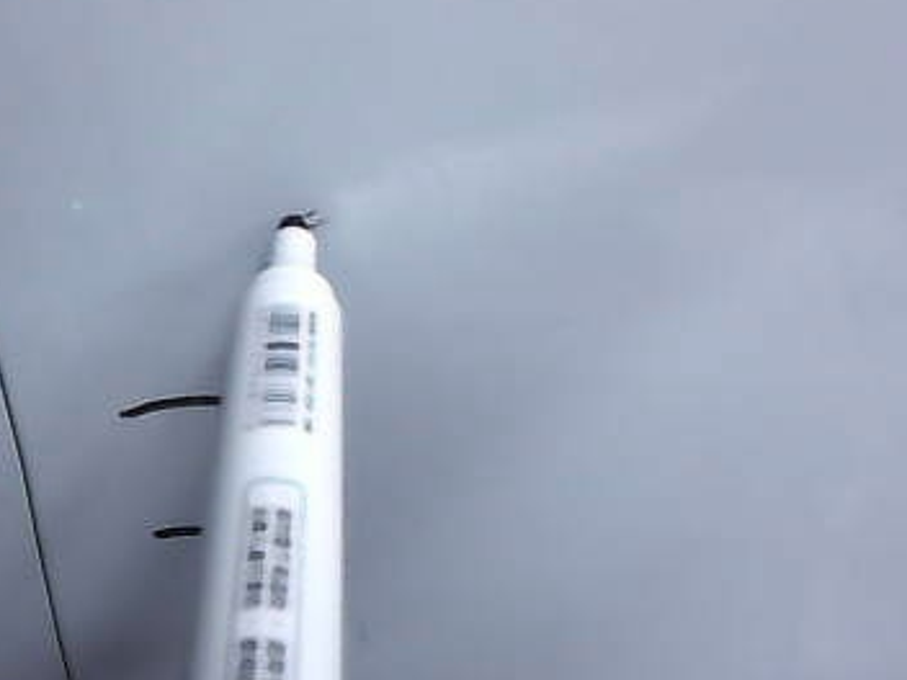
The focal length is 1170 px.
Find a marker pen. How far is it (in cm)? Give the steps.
Pixel: (261, 593)
Opposite edges: (204, 583), (344, 606)
Span in the image = sqrt((344 - 204)^2 + (606 - 583)^2) = 142 px
Actual span: about 1.4 cm
Depth = focal length * actual span / span in the image = 1170 * 1.4 / 142 = 11.5 cm
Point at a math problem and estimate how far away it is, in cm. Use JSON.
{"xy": [21, 464], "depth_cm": 23.6}
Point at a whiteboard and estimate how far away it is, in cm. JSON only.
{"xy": [738, 230], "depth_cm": 15.2}
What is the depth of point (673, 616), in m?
0.183
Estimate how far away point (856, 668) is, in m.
0.174
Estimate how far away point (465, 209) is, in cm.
16.8
